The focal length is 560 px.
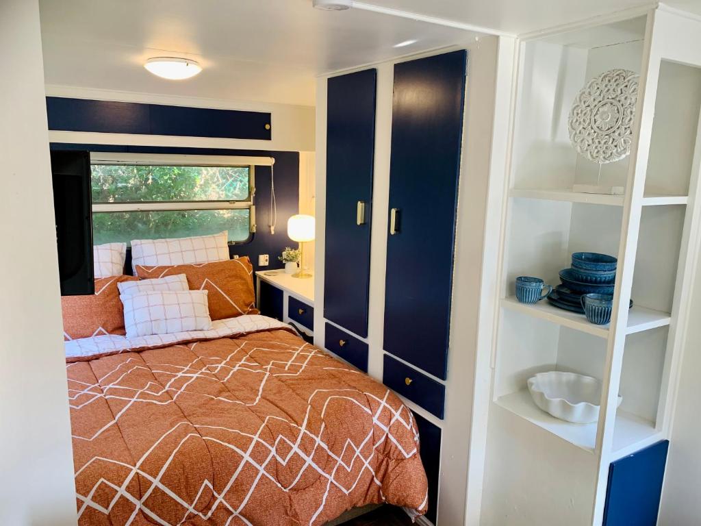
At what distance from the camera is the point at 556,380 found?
7.12 feet

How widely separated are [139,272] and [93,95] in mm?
1049

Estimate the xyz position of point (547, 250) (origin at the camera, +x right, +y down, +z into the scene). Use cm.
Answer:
(76, -5, 216)

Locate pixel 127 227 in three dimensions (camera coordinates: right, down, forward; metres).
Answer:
(-1.45, -0.23, 3.66)

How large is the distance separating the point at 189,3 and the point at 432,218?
3.70 ft

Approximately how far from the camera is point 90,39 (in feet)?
6.59

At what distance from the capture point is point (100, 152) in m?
3.46

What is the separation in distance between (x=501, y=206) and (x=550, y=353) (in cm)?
67

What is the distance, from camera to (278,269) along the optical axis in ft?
13.9

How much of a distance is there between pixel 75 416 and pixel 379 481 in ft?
3.97

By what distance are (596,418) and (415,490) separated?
0.77 meters

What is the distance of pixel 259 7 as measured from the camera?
1574 mm

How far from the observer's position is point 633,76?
5.70 feet

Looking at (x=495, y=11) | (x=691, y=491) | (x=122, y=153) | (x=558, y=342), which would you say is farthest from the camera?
(x=122, y=153)

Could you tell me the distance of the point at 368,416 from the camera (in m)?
2.27

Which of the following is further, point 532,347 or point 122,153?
point 122,153

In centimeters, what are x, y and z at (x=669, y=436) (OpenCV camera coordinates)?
(110, 60, 194)

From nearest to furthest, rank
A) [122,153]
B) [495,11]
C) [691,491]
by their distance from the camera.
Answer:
[495,11], [691,491], [122,153]

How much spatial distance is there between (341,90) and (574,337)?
150 centimetres

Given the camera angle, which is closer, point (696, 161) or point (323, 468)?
point (696, 161)

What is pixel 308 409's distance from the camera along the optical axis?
2227 millimetres

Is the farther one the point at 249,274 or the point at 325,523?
the point at 249,274

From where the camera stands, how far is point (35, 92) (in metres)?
1.07
